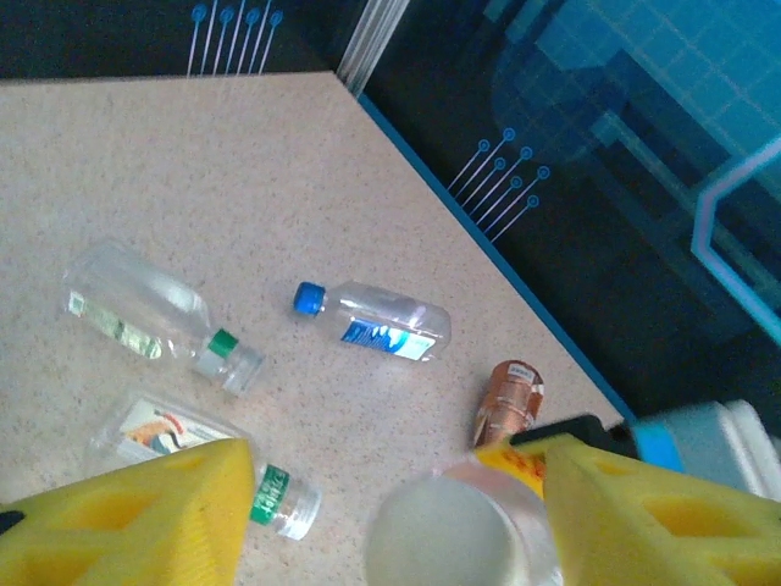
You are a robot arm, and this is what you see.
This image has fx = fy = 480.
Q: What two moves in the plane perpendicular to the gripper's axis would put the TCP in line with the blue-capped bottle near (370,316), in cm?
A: 2.7 cm left / 16.1 cm down
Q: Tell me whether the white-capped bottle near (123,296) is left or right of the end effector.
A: left
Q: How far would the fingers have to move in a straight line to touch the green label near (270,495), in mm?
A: 281 mm
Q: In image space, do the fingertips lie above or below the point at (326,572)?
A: above
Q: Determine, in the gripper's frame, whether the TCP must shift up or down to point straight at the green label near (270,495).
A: down
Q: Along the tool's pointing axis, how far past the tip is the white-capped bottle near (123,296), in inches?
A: 9.8 in
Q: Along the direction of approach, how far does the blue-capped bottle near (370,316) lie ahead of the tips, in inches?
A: 13.3 in
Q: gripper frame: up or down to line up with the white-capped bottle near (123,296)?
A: down
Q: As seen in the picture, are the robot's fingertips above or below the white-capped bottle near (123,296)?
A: below
